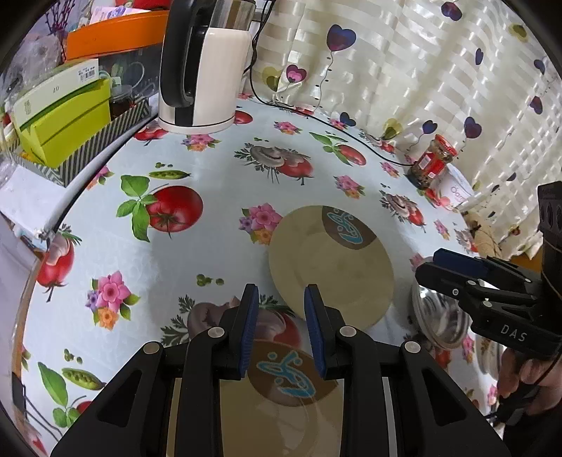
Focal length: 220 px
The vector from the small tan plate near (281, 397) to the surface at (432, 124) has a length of 60.3 cm.
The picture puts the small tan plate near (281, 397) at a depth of 13.5 cm.
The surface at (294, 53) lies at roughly 35.3 cm from the camera.
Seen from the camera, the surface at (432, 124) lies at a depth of 37.9 cm.
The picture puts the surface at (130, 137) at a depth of 28.3 cm.
